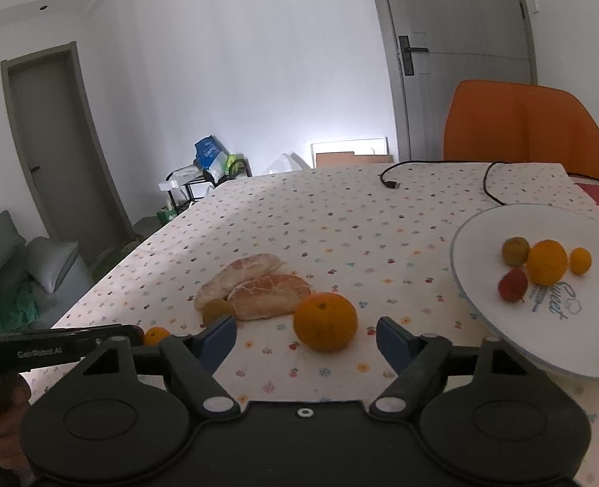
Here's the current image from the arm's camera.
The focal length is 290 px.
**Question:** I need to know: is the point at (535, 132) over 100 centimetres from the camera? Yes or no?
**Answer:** No.

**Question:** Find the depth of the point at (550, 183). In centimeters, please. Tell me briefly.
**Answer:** Around 33.0 centimetres.

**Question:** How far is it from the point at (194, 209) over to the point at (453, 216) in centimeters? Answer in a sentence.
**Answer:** It's about 42.7 centimetres.

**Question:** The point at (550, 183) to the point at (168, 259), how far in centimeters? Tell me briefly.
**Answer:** Estimated: 58.2 centimetres.

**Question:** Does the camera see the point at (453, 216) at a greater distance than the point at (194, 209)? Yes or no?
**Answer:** No.

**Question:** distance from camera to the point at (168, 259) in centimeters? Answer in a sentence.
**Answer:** It's roughly 36.6 centimetres from the lens.

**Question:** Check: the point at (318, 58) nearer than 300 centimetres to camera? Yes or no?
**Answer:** Yes.

